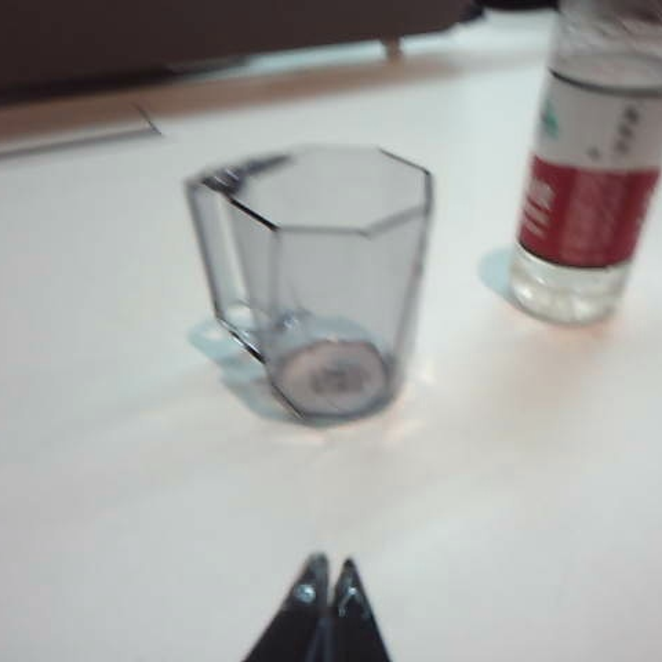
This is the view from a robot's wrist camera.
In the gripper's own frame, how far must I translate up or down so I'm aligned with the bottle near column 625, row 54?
up 0.054 m

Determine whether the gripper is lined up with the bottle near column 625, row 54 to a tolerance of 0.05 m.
no

